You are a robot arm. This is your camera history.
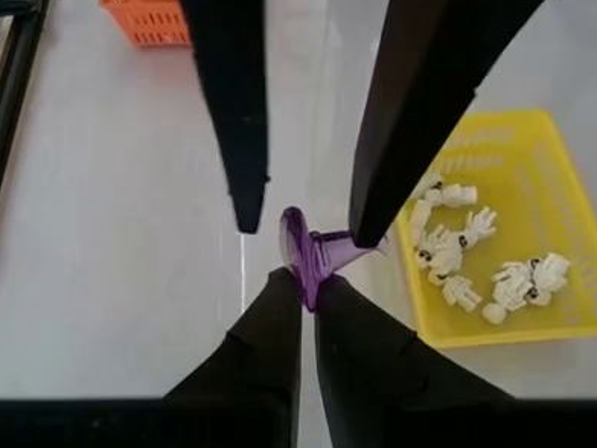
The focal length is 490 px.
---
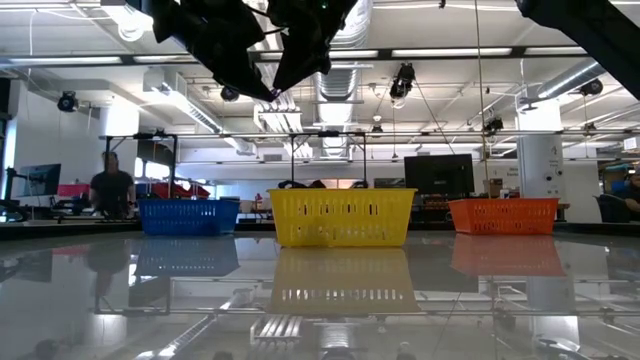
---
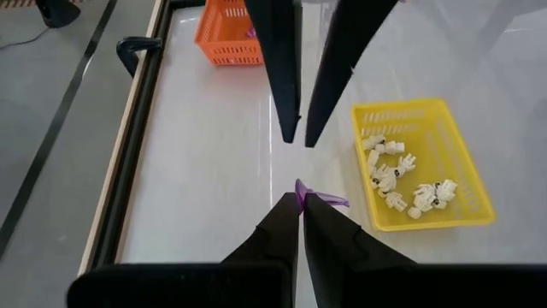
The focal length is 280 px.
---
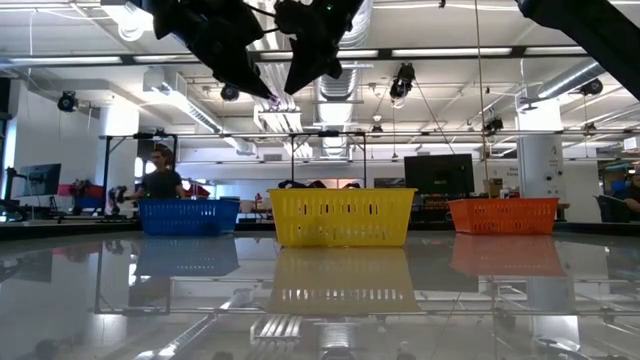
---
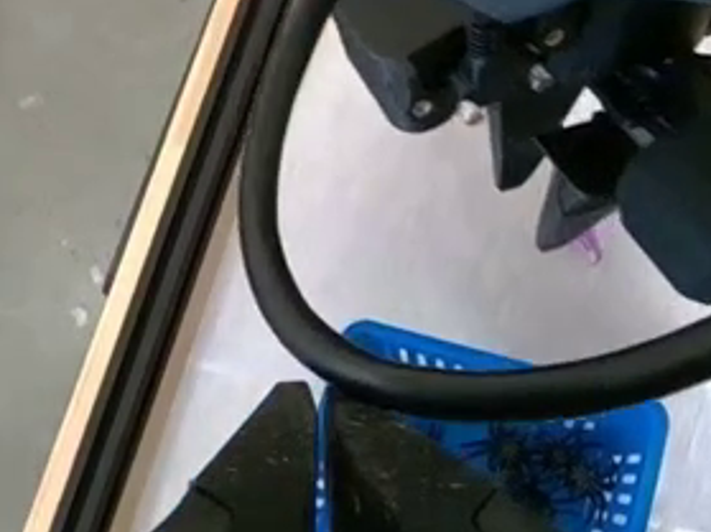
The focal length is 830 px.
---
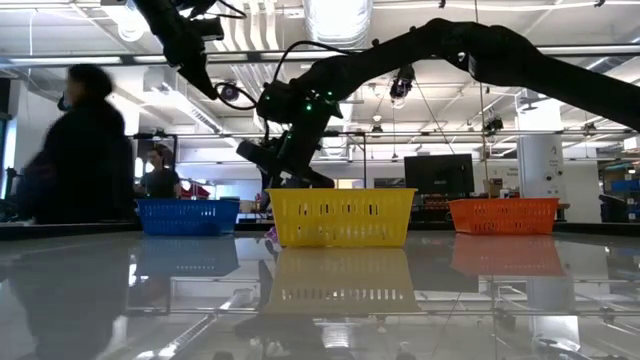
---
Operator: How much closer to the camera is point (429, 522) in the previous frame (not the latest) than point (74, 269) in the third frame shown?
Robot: 1.080 meters
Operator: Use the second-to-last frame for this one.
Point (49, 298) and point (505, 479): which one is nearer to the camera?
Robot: point (505, 479)
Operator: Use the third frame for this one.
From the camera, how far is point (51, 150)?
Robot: around 1.514 meters
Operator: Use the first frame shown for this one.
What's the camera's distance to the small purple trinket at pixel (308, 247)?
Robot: around 0.106 meters
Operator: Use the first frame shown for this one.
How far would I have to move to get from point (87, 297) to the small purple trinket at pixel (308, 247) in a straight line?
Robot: around 0.275 meters
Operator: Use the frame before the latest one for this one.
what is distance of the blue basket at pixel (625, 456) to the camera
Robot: around 0.300 meters
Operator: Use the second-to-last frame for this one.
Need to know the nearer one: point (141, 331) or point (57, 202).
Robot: point (141, 331)
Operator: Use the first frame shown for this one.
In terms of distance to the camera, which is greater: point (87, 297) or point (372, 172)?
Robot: point (87, 297)
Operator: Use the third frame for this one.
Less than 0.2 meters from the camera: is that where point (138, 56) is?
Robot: no
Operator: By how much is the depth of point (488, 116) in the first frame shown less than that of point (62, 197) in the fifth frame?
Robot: 1.040 meters
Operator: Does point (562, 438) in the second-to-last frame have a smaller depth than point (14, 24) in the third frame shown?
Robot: yes
